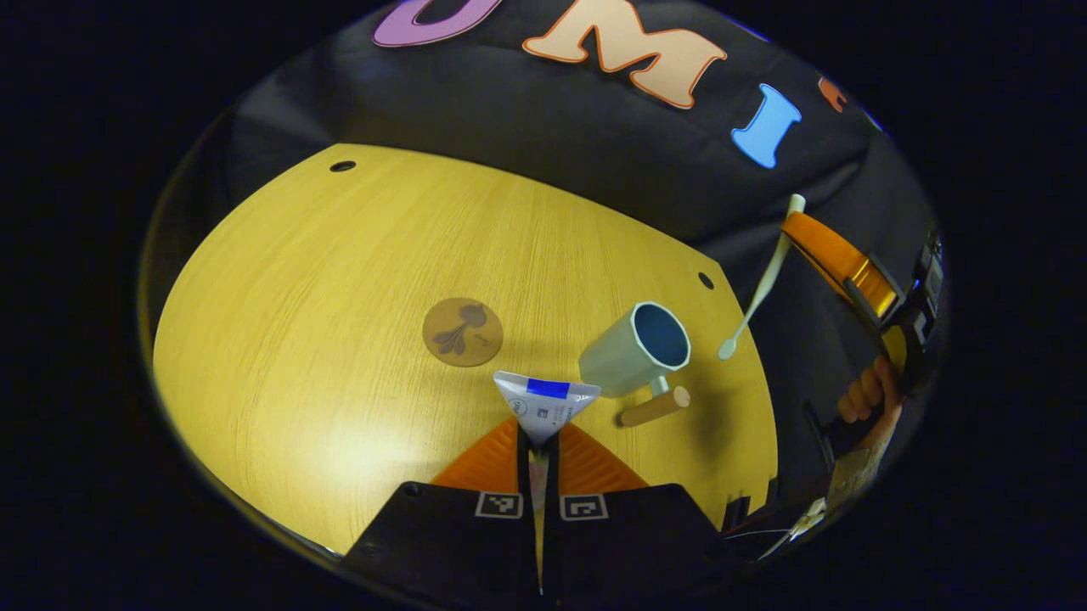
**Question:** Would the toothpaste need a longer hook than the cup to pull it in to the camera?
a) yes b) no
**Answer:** b

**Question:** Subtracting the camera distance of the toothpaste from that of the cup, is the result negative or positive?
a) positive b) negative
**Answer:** a

